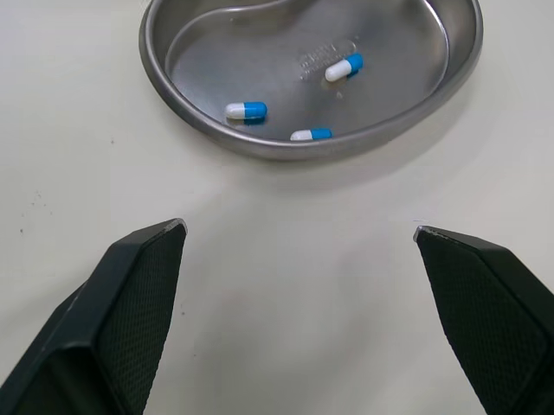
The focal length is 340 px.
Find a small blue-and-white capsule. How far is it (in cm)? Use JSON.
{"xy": [241, 110], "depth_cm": 15.3}
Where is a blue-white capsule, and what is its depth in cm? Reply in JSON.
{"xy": [300, 137], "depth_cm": 14.9}
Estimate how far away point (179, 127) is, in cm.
15.1
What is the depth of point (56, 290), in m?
0.125
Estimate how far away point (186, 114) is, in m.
0.133
